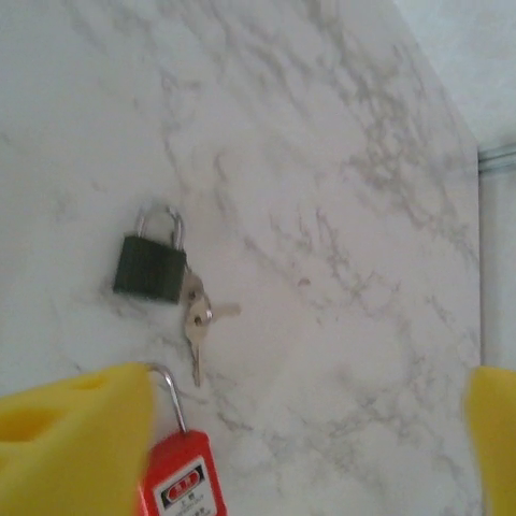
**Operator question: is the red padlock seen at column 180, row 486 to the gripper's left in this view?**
Yes.

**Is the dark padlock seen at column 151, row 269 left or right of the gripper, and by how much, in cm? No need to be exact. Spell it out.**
Left by eight centimetres.

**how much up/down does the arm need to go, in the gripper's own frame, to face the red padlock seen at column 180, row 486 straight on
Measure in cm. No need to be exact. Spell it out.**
Down by eleven centimetres.

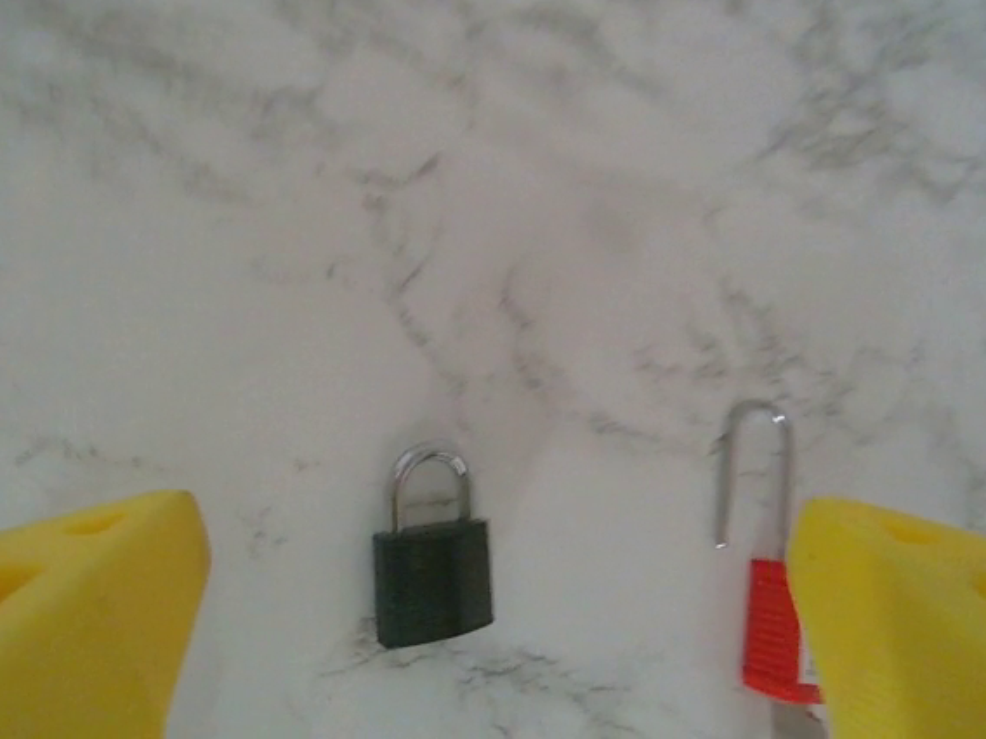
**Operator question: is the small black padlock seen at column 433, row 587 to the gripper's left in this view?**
Yes.

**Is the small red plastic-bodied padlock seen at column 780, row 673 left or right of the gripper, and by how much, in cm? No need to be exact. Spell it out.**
Right by ten centimetres.

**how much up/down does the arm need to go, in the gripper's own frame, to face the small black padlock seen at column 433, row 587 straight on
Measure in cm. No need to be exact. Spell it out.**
Down by seven centimetres.

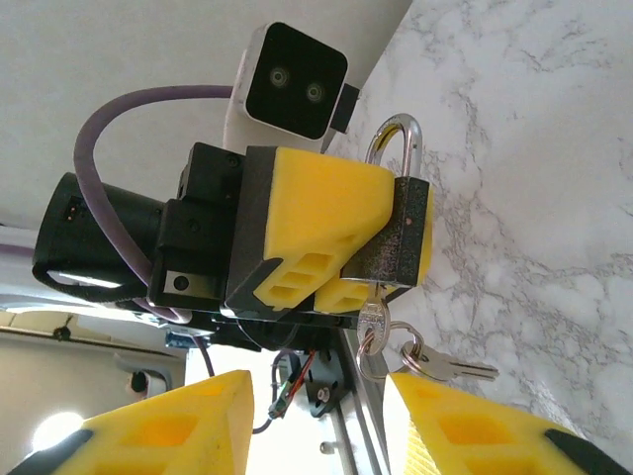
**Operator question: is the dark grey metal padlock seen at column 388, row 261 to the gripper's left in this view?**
No.

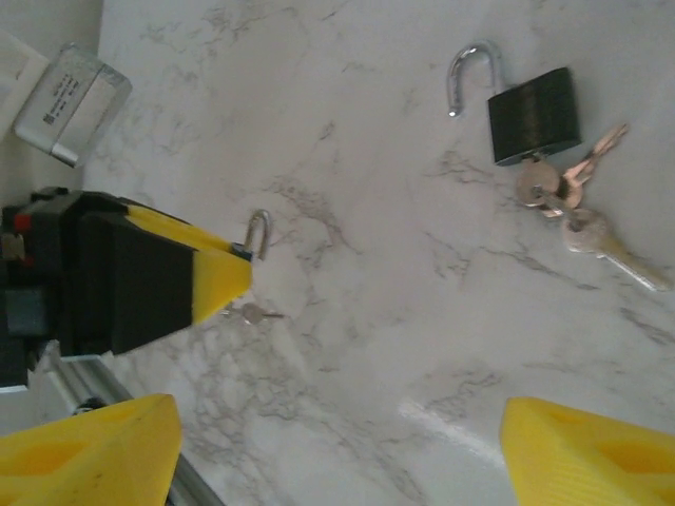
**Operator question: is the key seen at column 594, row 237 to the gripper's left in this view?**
No.

